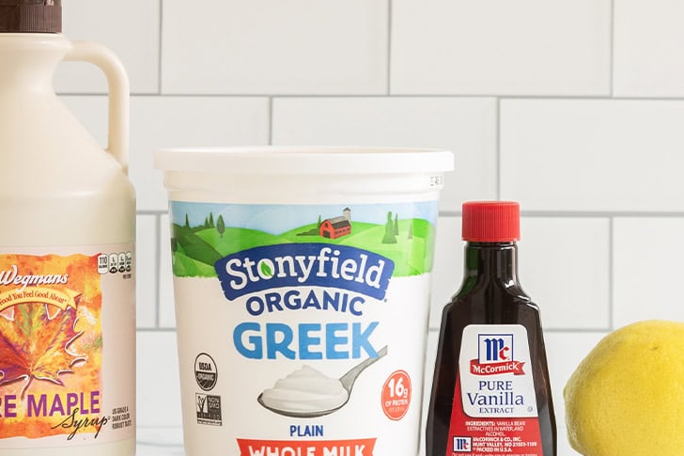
(1) Along the viewing direction, how far away is the yogurt tub seen at 303,319? No need to be exact.
Solution: I'd say 746 mm.
(2) Identify the one closer to the camera: the point at 169,7 or the white yogurt lid seen at 303,160.
Solution: Looks like the white yogurt lid seen at 303,160.
(3) Depth to the yellow lemon seen at 668,409, please. No need to be exact.
Solution: Depth: 756 mm.
(4) Between the vanilla extract bottle seen at 491,375 and the point at 204,83, which is further from where the shot was taken?
Solution: Farther: the point at 204,83
(5) Estimate, in the real 3D scene, the distance from the white yogurt lid seen at 303,160 to the vanilla extract bottle seen at 491,375. No need to be exact.
Solution: ~117 mm
(6) Depth to the maple syrup jug seen at 12,280, please. No need to be exact.
Solution: The camera is 737 mm from the maple syrup jug seen at 12,280.
(7) what depth is the point at 210,422 at
No need to be exact.
Solution: Roughly 758 mm from the viewpoint.
